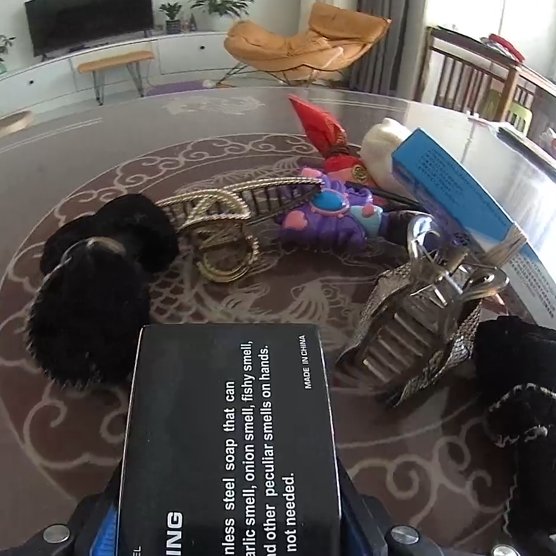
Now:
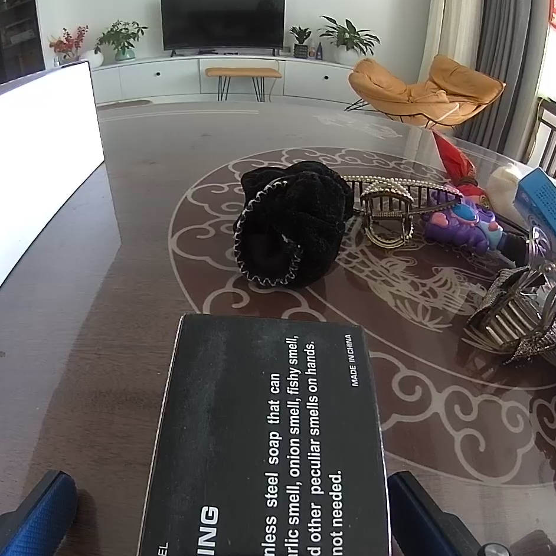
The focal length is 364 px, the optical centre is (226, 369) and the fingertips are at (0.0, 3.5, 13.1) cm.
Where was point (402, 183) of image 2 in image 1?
[243, 187]
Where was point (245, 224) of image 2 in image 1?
[35, 320]
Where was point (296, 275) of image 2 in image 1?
[106, 379]
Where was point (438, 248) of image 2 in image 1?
[301, 255]
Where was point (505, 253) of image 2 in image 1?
[390, 237]
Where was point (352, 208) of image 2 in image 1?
[175, 250]
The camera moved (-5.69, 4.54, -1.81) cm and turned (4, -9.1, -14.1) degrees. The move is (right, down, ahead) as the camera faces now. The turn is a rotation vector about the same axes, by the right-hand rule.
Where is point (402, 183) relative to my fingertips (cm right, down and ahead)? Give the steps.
Match in image 1: (243, 187)
Lens distortion: too large to triangulate
Depth ≈ 18.8 cm
Right of the camera ≈ 11.1 cm
Down from the camera ≈ -11.8 cm
From the fingertips = (right, down, depth) − fingertips = (11.1, -11.8, 18.8) − (0.0, 3.5, 13.1) = (11.1, -15.3, 5.7) cm
Between the fingers? no
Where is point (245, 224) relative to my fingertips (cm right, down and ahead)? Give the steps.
Match in image 1: (35, 320)
Lens distortion: too large to triangulate
Depth ≈ 15.4 cm
Right of the camera ≈ 0.8 cm
Down from the camera ≈ -6.5 cm
From the fingertips = (right, down, depth) − fingertips = (0.8, -6.5, 15.4) − (0.0, 3.5, 13.1) = (0.8, -10.0, 2.3) cm
Between the fingers? no
